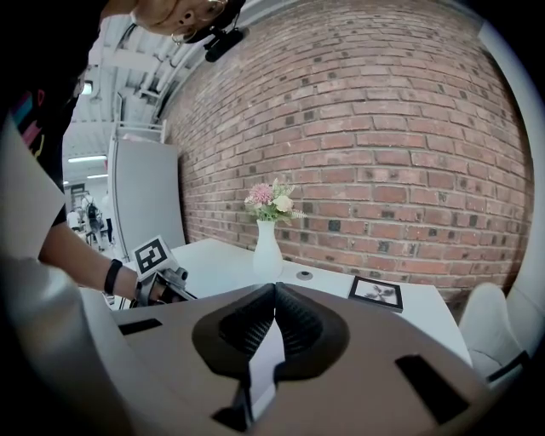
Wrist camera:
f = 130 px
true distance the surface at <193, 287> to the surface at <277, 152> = 0.608 meters
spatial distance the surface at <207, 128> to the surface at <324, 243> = 1.029 meters
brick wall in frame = Yes
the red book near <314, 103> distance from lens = Can't see any red book
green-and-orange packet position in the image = Not in the image
